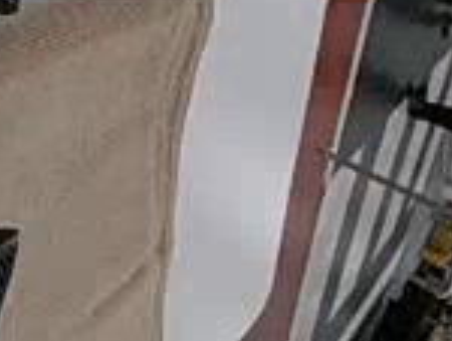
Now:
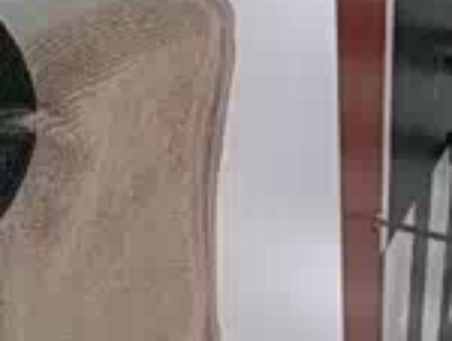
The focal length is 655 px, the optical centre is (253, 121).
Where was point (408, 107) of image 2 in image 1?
[379, 52]
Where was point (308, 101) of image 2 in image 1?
[293, 32]
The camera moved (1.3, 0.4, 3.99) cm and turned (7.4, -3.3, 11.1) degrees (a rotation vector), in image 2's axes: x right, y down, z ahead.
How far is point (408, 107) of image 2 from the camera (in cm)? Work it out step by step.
Match in image 1: (379, 52)
Lens distortion: small
Corrected for the turn = (379, 52) rotated by (-7.4, 3.3, -11.1) degrees = (410, 109)
Shift in x = 410 − 408 = 2 px, too small to triangulate
Estimated depth ≈ 384.5 cm
